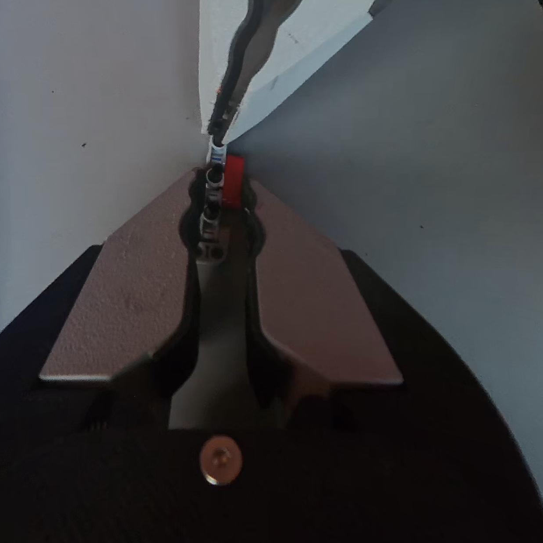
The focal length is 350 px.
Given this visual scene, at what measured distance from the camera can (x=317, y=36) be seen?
0.347 ft

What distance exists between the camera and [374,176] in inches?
6.71

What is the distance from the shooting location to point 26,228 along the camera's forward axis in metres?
0.12

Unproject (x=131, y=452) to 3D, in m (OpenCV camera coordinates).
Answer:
(-0.021, 0.025, 0.053)

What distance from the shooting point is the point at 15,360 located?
6.5 cm

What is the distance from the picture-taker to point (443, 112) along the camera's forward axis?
0.19 metres

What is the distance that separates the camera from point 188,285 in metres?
0.08

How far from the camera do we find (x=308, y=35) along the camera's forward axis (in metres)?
0.11

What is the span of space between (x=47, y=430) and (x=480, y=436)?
6.9cm

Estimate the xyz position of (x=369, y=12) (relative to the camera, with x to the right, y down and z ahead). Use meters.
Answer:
(0.030, -0.081, 0.103)

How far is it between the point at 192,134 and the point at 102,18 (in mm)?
70

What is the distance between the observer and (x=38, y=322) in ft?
0.23

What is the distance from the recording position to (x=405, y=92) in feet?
0.59

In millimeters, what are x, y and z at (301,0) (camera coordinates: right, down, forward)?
(9, -86, 100)

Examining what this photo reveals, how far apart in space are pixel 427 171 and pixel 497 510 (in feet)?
0.50
